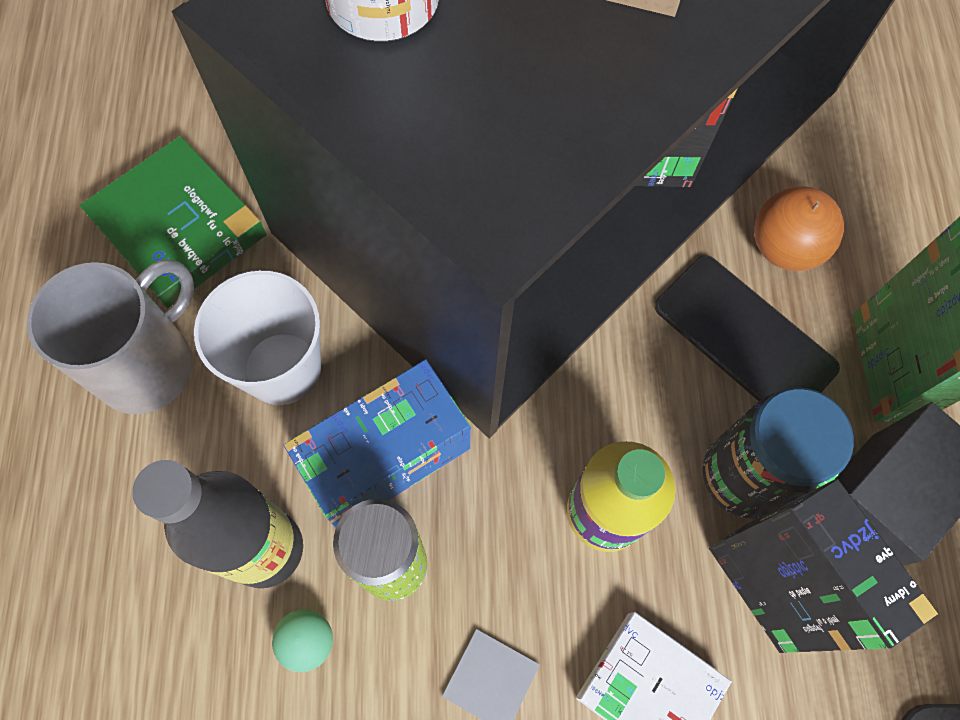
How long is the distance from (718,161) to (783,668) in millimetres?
431

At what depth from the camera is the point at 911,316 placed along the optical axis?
0.627m

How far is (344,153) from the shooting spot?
458 mm

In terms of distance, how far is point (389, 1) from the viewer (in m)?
0.452

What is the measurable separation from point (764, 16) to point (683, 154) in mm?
210

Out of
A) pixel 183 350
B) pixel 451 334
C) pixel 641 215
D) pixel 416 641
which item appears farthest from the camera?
pixel 641 215

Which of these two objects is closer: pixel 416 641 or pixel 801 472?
pixel 801 472

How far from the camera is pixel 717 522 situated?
25.93 inches

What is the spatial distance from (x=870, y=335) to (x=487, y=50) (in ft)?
1.344

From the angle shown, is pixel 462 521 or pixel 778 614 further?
pixel 462 521

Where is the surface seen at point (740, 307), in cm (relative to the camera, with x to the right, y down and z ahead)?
(22.1, -4.5, 71.3)

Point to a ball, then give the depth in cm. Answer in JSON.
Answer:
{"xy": [302, 640], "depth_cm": 58.4}

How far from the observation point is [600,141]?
46.3 centimetres

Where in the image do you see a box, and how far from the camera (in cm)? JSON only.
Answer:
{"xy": [909, 482], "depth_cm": 57.6}

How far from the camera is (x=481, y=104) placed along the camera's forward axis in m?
0.471

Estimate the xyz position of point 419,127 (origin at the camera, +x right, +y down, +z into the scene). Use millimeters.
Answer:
(-33, -129, 465)

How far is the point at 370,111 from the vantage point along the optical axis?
468 millimetres

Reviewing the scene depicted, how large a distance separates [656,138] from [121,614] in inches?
20.00

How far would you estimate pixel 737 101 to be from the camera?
0.784 m
